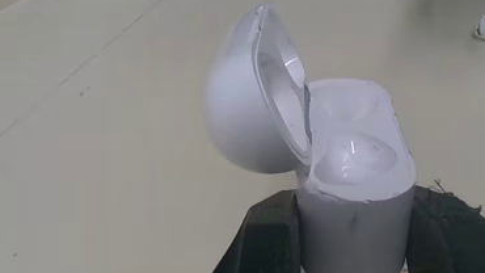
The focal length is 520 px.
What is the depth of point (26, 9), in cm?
42.5
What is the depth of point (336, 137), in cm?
9.1
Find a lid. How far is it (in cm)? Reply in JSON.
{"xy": [256, 93], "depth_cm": 8.3}
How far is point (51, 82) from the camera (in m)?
0.329
